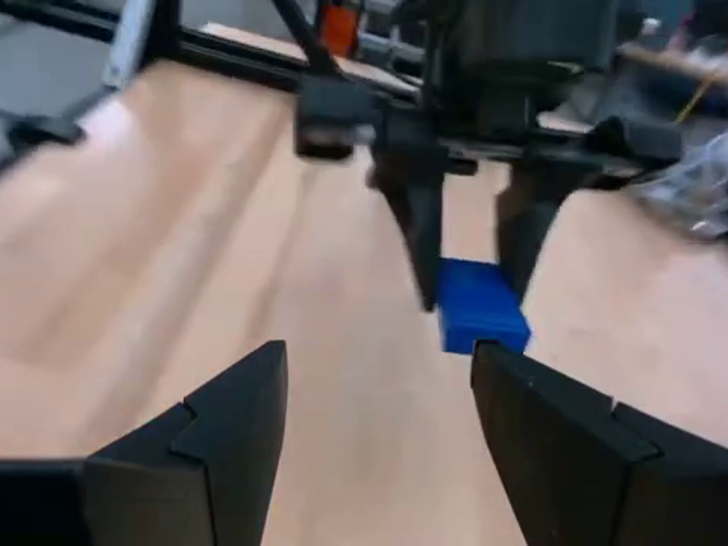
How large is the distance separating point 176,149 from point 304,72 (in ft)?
0.78

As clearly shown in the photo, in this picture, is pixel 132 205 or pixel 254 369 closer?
pixel 254 369

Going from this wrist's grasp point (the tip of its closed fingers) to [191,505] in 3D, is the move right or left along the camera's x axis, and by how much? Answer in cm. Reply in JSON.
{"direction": "left", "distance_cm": 2.2}

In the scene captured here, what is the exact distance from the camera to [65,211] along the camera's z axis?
34.8 centimetres

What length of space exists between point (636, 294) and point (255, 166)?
0.37m

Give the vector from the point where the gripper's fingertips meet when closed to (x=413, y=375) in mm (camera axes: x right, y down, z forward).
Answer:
(29, 47, 213)

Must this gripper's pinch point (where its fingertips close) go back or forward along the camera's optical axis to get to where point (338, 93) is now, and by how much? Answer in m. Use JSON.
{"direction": "forward", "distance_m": 0.103}

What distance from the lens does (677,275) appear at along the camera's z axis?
0.52 metres

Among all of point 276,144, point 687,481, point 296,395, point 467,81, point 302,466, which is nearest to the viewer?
point 687,481

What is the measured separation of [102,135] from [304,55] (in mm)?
313

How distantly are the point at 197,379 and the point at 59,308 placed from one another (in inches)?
3.87

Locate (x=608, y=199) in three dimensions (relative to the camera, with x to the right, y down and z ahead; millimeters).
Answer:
(297, -89, 616)

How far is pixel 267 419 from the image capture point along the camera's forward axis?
8.3cm

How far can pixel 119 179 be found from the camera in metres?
0.39

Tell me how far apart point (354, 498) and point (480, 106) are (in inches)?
7.94

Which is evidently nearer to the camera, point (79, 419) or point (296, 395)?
point (79, 419)

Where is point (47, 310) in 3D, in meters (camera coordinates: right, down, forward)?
(-0.191, 0.022, 0.281)

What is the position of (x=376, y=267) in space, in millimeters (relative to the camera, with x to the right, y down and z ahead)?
(9, -4, 397)

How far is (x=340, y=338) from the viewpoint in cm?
32.8

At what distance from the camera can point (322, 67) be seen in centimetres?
59.6

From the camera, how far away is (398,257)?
414mm

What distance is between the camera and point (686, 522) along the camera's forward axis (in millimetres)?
51

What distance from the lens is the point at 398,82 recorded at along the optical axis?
0.68 meters

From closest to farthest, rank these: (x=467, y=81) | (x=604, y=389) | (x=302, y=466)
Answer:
(x=467, y=81)
(x=302, y=466)
(x=604, y=389)

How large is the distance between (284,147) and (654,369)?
0.39 m

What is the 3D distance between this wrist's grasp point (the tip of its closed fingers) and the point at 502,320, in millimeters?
114

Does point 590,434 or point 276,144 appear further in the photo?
point 276,144
